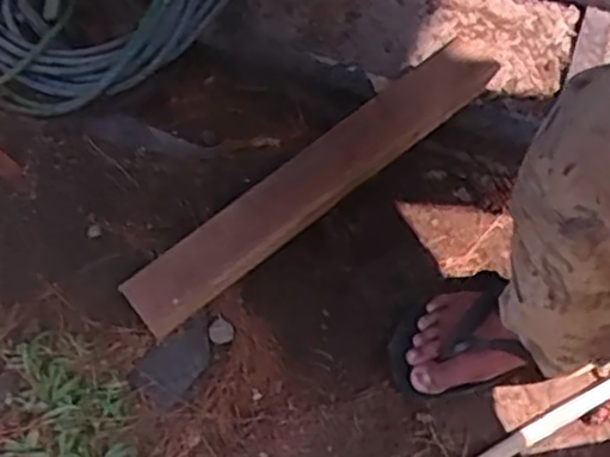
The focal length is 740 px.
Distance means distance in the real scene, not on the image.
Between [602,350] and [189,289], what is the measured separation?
1.370 ft

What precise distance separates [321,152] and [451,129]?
0.612 feet

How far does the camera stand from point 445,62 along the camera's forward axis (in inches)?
35.49

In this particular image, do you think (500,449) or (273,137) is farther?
(273,137)

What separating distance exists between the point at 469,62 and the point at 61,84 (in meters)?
0.53

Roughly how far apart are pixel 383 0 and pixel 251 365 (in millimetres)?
525

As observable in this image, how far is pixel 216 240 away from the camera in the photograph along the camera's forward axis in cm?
82.1

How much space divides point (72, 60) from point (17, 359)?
0.41 m

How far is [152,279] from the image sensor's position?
814 mm

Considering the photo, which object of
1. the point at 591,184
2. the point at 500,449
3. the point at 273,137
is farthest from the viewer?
the point at 273,137

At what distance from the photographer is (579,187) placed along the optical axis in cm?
48.6

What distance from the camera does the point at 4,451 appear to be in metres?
0.77

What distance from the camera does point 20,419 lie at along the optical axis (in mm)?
788

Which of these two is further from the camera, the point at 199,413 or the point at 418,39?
the point at 418,39

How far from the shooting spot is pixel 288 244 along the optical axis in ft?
2.87

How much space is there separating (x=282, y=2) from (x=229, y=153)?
8.37 inches

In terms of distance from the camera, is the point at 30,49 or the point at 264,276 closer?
the point at 264,276

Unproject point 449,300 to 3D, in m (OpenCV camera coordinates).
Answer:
(0.160, 0.079, 0.848)

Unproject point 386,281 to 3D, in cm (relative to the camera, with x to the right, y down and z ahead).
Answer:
(9.5, 6.2, 89.2)

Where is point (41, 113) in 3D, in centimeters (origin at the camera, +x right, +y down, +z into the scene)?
(-35.1, -15.2, 96.1)

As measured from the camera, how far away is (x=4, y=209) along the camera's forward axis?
2.982 feet

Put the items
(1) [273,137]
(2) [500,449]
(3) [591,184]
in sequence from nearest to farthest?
1. (3) [591,184]
2. (2) [500,449]
3. (1) [273,137]

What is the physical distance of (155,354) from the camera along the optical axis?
0.83 m
